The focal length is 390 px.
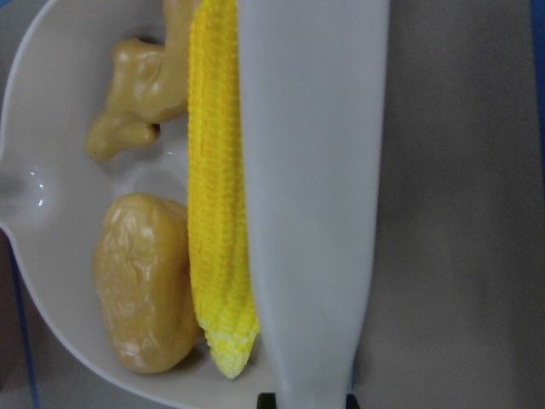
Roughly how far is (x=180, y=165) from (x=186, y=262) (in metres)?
0.072

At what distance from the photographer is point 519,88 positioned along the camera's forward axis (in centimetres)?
15.0

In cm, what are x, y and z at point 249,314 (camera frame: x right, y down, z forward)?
(-1.0, 4.8, 16.8)

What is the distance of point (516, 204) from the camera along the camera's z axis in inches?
6.14

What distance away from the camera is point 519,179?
155mm

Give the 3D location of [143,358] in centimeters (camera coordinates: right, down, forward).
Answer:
(-6.1, 7.3, 18.5)

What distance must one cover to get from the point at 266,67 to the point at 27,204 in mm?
191

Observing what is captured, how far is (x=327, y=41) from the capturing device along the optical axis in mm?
101

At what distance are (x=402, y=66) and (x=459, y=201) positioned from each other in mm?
63

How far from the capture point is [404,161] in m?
0.176

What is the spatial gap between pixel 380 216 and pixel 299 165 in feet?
0.295

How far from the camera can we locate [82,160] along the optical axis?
0.791 feet

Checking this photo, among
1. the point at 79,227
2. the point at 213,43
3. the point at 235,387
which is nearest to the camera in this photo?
the point at 213,43

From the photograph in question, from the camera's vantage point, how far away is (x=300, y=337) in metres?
0.119

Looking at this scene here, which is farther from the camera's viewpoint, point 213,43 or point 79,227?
point 79,227

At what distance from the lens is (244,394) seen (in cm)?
18.9

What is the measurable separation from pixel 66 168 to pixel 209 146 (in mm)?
133

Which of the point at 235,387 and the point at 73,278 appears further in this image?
the point at 73,278

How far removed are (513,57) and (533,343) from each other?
0.374 ft

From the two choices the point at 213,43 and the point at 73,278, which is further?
the point at 73,278

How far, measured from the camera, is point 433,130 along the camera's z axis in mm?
168

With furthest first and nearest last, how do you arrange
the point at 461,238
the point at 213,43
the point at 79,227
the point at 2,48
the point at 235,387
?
the point at 2,48
the point at 79,227
the point at 235,387
the point at 461,238
the point at 213,43

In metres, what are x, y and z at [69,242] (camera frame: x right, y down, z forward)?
(-0.119, 0.023, 0.229)
